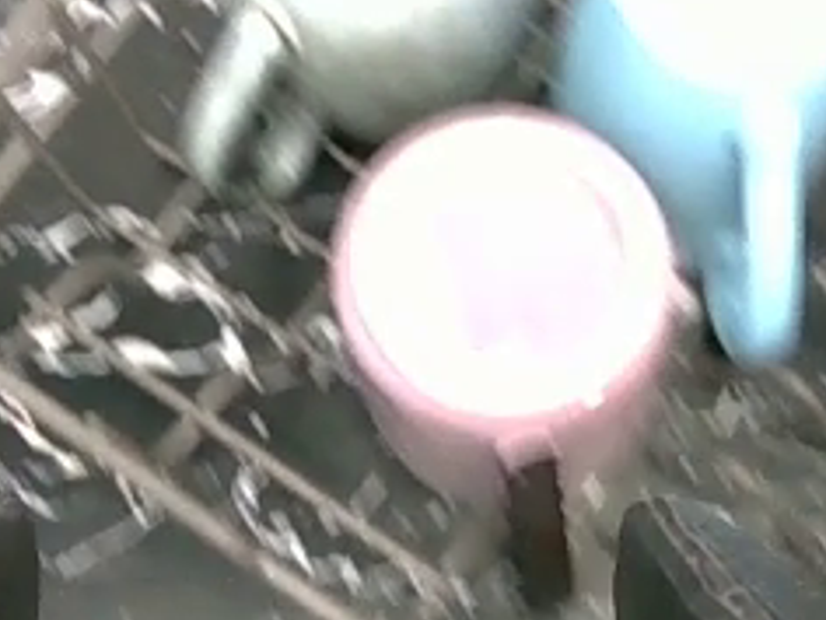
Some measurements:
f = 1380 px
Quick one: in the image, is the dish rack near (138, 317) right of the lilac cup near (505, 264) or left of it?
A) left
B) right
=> A
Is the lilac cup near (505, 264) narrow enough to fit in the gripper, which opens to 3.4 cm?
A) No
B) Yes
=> A
